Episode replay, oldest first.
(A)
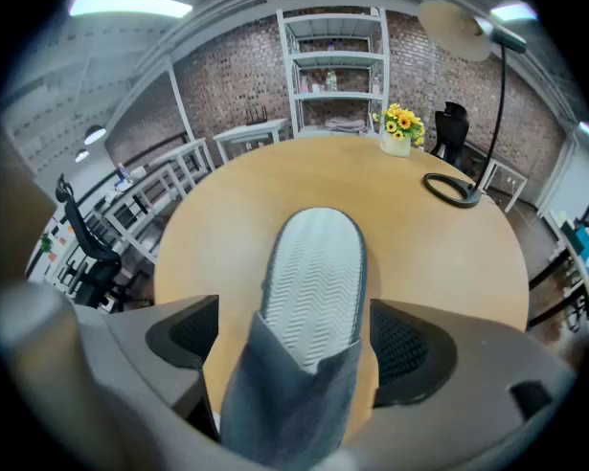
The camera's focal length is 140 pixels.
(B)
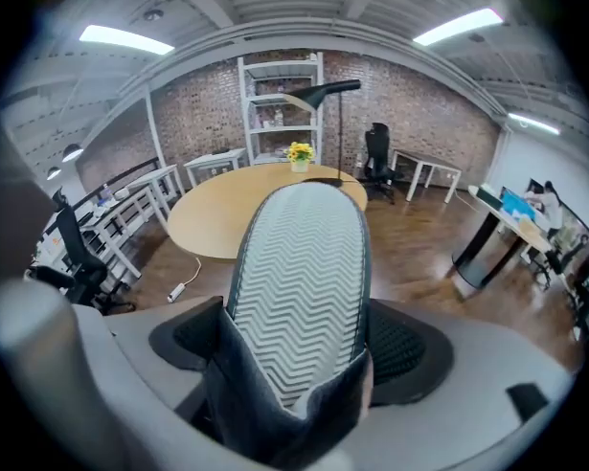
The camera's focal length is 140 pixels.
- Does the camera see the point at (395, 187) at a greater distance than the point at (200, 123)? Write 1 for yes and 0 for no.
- 1
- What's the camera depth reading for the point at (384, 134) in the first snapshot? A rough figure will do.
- The camera is 43 centimeters from the point at (384, 134) in the first snapshot.
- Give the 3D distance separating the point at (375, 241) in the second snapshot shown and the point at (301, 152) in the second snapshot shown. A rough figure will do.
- Straight line: 123 centimeters.
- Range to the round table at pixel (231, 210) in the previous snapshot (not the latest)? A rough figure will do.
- Somewhere near 30 centimeters.
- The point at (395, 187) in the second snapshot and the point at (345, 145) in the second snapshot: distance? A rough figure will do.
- They're about 139 centimeters apart.
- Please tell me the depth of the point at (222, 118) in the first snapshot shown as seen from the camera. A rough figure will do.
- It's 199 centimeters away.
